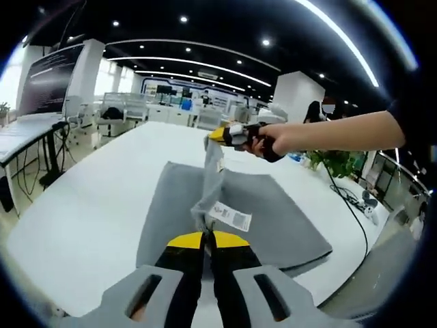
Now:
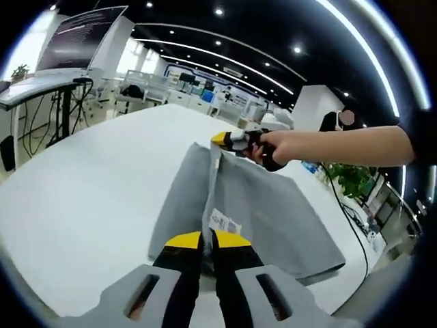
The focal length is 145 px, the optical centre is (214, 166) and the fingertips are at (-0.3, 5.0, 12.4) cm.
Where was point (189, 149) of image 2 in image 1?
[165, 168]
